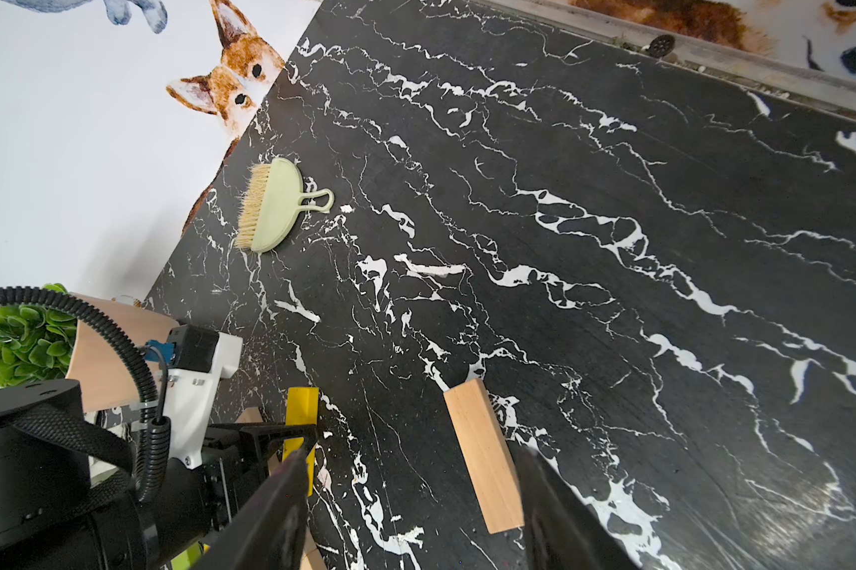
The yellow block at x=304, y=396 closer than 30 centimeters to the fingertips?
Yep.
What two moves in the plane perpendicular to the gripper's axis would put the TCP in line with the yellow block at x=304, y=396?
10.4 centimeters to the left and 14.5 centimeters down.
